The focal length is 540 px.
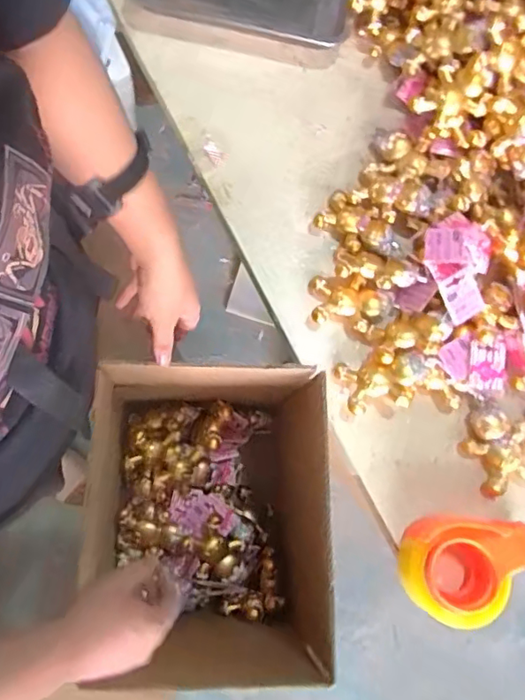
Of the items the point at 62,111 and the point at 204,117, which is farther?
the point at 204,117

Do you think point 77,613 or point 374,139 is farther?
point 374,139

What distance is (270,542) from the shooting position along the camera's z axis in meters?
0.859

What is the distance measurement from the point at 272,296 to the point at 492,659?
1111 mm

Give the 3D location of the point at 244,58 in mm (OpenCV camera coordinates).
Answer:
(-32, -449, 822)

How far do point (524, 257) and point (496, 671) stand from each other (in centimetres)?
107.4

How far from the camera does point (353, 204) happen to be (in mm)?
784

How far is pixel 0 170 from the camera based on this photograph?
10.02 inches

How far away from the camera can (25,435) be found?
37.3 centimetres

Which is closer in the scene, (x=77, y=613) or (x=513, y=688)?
(x=77, y=613)

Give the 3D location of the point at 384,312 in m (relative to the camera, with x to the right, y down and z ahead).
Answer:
(0.157, -0.052, 0.753)

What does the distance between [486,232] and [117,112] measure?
0.533m

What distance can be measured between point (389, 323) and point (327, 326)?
8.0cm

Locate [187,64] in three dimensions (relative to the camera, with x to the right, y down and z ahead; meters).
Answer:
(-0.117, -0.437, 0.803)

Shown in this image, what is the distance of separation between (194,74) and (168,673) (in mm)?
793

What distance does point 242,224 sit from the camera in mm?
785

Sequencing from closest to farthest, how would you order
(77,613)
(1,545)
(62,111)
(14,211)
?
1. (14,211)
2. (62,111)
3. (77,613)
4. (1,545)

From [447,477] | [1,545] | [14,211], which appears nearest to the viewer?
[14,211]

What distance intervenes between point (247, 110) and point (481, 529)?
0.645 metres

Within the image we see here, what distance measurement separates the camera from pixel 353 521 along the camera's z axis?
4.762 feet

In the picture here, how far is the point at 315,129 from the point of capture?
0.817 metres

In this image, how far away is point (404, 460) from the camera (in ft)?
2.449

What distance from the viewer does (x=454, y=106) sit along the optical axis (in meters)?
0.750
